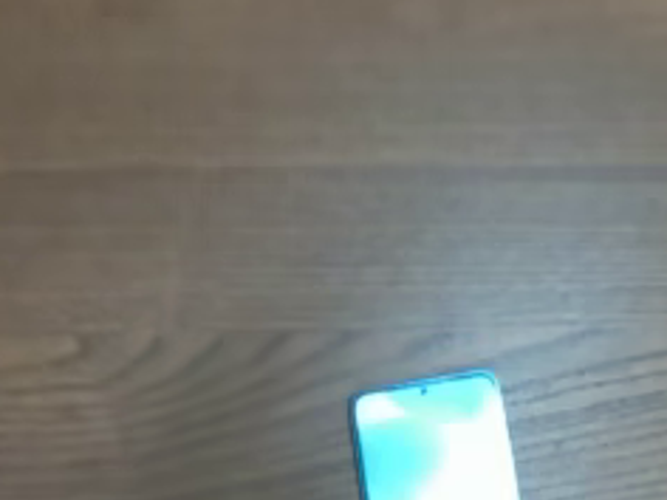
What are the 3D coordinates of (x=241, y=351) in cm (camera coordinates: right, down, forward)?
(-4.4, 5.2, 48.3)

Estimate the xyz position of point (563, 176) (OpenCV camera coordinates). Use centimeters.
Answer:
(12.9, -4.1, 50.1)

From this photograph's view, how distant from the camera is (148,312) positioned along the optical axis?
19.30 inches

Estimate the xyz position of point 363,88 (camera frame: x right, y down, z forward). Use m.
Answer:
(0.018, -0.089, 0.516)

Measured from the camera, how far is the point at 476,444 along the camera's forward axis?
18.10 inches

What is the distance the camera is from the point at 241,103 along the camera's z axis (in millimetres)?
515

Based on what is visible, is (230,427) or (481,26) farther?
(481,26)

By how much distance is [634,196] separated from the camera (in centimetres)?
49.7

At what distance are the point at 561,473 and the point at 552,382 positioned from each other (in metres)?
0.047

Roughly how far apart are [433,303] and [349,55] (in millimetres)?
148

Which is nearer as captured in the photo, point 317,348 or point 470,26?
point 317,348

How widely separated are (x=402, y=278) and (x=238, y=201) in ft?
0.313

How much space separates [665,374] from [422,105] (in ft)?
0.653

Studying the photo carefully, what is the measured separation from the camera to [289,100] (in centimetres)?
51.5

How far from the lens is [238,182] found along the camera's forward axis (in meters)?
0.505

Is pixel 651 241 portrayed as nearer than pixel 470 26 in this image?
Yes

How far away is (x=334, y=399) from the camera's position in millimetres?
476

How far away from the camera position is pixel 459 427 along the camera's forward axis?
46.2cm

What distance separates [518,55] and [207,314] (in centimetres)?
22.4

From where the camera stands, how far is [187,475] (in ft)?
1.542

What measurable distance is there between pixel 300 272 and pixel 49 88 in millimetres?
166
